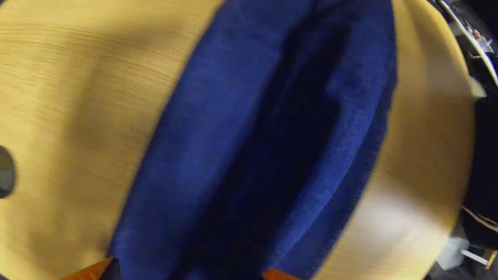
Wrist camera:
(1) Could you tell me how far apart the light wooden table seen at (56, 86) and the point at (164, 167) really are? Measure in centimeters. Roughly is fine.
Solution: 11 cm
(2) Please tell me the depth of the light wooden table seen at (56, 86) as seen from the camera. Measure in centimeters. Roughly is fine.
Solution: 13 cm
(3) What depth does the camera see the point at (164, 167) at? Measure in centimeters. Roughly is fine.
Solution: 14 cm
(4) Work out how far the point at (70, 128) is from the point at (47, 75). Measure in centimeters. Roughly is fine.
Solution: 6 cm
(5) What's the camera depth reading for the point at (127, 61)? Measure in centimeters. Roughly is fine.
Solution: 14 cm
